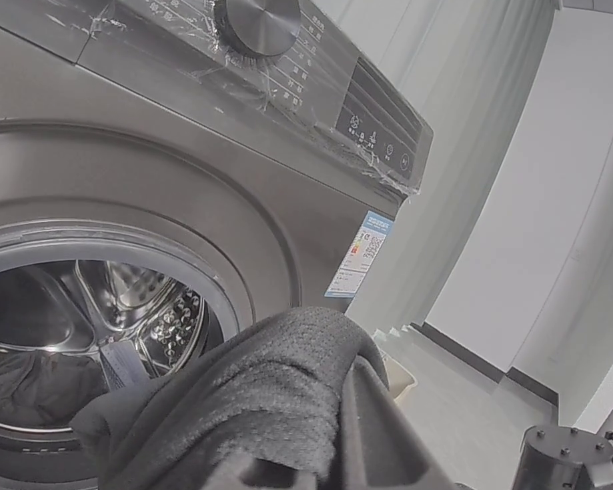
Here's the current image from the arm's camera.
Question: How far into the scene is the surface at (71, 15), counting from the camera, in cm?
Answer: Approximately 13.0 cm.

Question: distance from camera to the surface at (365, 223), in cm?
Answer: 38.5 cm from the camera.

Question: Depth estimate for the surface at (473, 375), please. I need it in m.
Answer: It's about 2.142 m away.

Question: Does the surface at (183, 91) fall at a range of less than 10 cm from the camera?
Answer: nope

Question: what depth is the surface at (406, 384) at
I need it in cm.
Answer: 90.8 cm or so.

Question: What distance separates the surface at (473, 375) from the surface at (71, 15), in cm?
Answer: ~255.0 cm

